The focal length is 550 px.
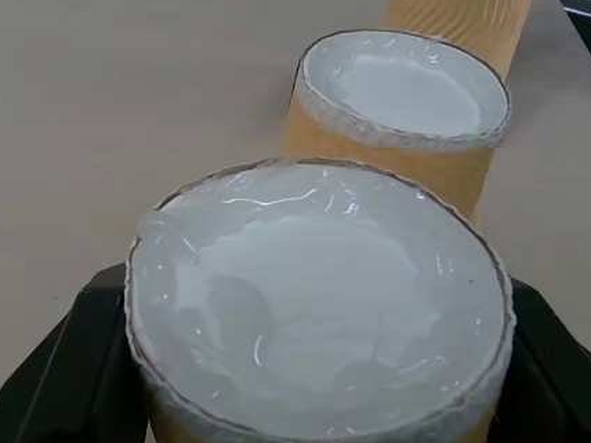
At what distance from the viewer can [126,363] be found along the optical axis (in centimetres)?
6.7

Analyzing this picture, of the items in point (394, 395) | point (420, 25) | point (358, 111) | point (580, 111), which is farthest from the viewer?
point (580, 111)

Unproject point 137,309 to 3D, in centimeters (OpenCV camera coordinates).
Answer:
(-2.0, 1.1, 6.8)

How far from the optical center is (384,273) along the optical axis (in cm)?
7.5

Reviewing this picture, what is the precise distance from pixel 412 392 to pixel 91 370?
0.037m

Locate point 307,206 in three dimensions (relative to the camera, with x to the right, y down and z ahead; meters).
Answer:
(0.002, -0.002, 0.082)

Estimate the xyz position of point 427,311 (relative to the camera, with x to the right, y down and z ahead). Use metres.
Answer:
(0.017, 0.011, 0.071)

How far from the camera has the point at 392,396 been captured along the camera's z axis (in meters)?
0.062

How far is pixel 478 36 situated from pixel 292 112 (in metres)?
0.129

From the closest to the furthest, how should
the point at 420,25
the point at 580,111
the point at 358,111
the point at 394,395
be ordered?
the point at 394,395 < the point at 358,111 < the point at 420,25 < the point at 580,111

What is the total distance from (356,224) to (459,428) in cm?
3.1

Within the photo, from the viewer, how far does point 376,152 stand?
0.132m

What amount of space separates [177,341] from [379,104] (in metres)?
0.095

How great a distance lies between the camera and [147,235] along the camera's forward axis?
75 mm

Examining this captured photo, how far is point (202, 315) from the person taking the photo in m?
0.068

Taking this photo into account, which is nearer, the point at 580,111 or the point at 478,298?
the point at 478,298

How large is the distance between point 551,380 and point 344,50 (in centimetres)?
11.4

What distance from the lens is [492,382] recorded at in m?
0.065

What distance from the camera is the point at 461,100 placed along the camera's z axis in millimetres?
148

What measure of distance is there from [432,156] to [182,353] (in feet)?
0.287

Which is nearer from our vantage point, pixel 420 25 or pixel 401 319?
pixel 401 319

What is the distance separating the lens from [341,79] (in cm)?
14.8

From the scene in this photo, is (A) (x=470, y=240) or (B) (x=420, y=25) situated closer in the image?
(A) (x=470, y=240)
